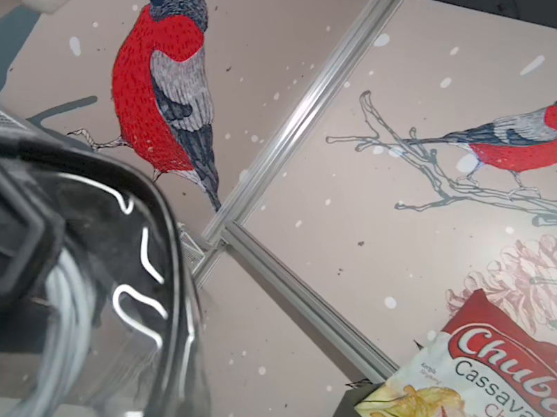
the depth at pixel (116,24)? 24.5 inches
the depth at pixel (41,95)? 23.4 inches
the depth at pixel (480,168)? 28.9 inches
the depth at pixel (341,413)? 20.8 inches
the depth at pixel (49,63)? 23.0 inches
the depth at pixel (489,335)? 22.8 inches
